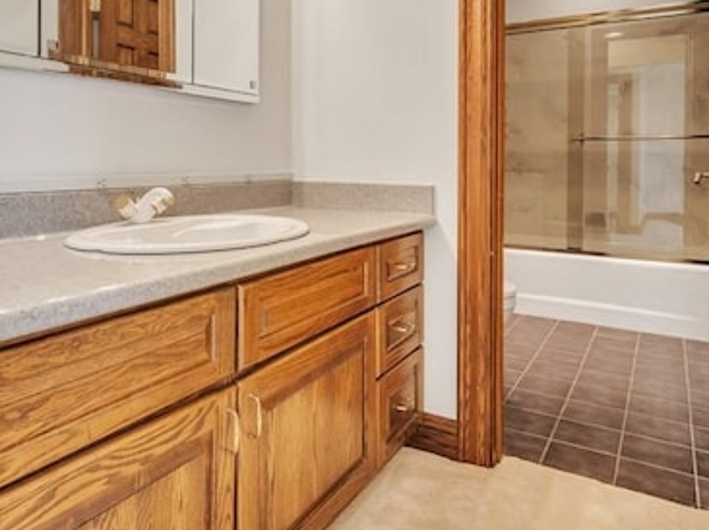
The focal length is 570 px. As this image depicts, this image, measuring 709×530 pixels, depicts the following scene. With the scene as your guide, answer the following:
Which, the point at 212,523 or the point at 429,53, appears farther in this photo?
the point at 429,53

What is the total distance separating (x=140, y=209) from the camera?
139cm

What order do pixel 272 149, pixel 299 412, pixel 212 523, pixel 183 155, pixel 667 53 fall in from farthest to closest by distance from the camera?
pixel 667 53 → pixel 272 149 → pixel 183 155 → pixel 299 412 → pixel 212 523

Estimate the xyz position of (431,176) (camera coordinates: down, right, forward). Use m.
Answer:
(-0.31, 0.25, 1.99)

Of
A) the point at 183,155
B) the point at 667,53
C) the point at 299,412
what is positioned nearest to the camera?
the point at 299,412

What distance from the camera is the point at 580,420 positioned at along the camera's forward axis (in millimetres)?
2386

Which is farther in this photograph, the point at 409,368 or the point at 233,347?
the point at 409,368

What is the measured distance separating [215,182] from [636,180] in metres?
3.19

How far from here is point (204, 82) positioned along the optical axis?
1.73 meters

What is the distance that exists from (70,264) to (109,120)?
644mm

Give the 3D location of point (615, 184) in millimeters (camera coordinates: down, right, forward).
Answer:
(-567, 1716, 4059)

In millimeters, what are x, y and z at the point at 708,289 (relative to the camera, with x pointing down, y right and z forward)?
(98, 1890, 3444)

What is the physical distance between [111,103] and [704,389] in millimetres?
2679

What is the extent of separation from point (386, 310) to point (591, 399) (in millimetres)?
1311

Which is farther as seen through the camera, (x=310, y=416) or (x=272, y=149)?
(x=272, y=149)

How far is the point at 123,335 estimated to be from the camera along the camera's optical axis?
0.84 m

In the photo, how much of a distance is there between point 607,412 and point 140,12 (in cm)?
224

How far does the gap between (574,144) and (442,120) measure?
255 cm

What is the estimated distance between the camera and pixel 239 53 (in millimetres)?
1871

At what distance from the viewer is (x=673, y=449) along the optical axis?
2202 mm

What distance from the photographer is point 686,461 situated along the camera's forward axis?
2125 mm

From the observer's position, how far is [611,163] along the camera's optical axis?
4.07m

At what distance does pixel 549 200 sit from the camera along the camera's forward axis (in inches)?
166
